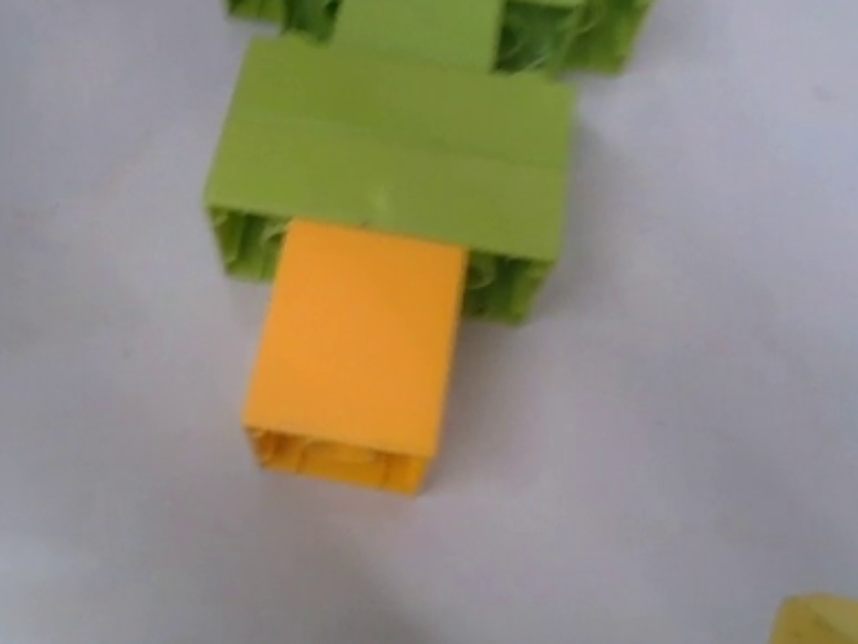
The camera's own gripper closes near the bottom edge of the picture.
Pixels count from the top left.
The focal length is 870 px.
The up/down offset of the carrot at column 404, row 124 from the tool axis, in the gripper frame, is 3.3 cm up.
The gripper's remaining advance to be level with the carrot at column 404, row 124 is 9.2 cm.
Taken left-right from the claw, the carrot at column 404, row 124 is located 0.6 cm to the right.
